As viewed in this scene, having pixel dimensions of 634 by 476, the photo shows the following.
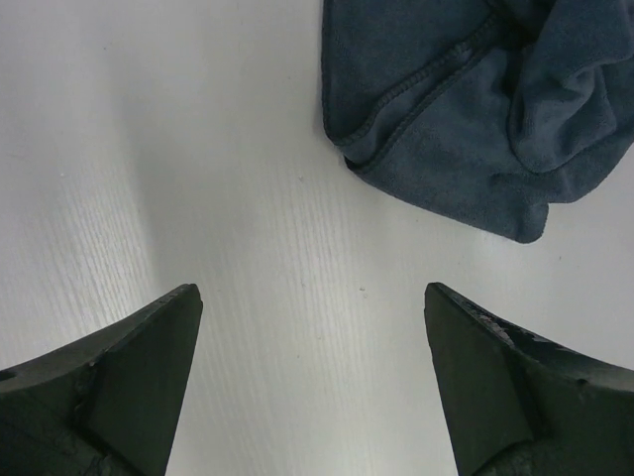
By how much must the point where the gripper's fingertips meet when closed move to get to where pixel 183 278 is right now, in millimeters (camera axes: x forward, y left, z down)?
(92, 73, 4)

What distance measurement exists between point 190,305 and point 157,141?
4.95 inches

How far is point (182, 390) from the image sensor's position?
0.13 m

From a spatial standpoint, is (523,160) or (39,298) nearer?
(39,298)

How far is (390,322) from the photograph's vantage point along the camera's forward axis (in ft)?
0.94

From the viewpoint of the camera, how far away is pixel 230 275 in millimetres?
249

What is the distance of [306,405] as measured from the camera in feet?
0.91

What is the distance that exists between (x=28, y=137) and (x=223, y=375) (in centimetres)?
16.4

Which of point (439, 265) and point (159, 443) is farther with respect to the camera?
point (439, 265)

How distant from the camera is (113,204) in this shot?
225mm

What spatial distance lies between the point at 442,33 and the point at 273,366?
23.2cm

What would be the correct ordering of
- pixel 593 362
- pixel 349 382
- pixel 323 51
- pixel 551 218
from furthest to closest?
pixel 551 218, pixel 349 382, pixel 323 51, pixel 593 362

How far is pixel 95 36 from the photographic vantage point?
21.3 centimetres

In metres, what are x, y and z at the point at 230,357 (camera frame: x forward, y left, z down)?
(0.256, 0.052, 0.072)

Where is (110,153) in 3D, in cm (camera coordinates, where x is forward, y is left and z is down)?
(22.1, 10.7, -4.4)

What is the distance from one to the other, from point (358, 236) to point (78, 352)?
0.655 feet

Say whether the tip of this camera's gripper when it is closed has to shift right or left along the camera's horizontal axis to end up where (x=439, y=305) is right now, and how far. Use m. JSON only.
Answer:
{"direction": "right", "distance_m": 0.039}

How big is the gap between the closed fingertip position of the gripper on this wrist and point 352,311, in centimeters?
13.3

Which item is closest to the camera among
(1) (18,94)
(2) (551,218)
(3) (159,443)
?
(3) (159,443)

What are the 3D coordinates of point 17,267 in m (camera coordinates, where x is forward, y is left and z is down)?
(0.215, 0.152, 0.015)

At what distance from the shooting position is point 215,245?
0.24 m

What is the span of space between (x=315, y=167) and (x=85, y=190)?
0.411ft

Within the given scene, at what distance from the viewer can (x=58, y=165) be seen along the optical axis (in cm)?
21.5

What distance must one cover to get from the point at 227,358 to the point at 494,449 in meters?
0.19

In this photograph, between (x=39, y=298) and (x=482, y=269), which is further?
(x=482, y=269)

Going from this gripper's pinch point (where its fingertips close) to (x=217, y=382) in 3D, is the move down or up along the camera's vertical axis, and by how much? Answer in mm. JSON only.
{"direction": "down", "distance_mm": 67}

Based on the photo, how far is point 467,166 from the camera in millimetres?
269
